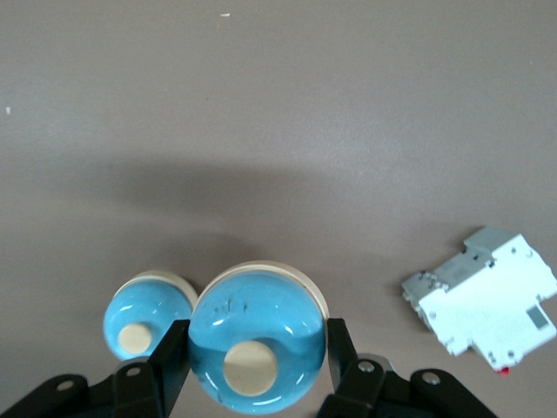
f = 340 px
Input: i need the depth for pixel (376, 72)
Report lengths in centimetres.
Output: 21.9 centimetres
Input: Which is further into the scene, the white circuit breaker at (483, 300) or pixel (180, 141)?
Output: pixel (180, 141)
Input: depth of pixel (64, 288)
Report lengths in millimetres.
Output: 247 millimetres
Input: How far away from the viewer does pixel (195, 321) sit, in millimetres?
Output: 134 millimetres
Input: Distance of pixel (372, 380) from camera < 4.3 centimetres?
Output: no
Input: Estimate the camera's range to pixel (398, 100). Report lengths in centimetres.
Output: 22.0 centimetres
